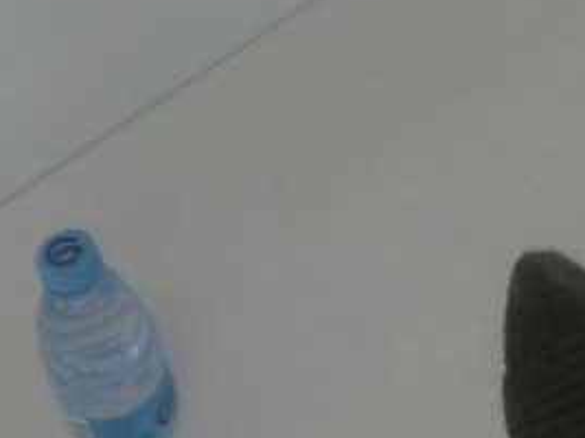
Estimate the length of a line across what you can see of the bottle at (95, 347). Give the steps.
Actual span ≈ 6.1 cm
Edge pixels: (47, 364), (153, 328)
Span in pixels = √((153 - 47)² + (364 - 328)²) = 112 px
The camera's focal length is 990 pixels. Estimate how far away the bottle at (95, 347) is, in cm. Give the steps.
Depth = focal length × actual span / span in pixels = 990 × 6.1 / 112 = 53.9 cm
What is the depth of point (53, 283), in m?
0.502
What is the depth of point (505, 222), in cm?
66.9
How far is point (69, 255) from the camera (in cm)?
51.3
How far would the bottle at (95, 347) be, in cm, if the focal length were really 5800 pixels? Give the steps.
Depth = focal length × actual span / span in pixels = 5800 × 6.1 / 112 = 315.9 cm
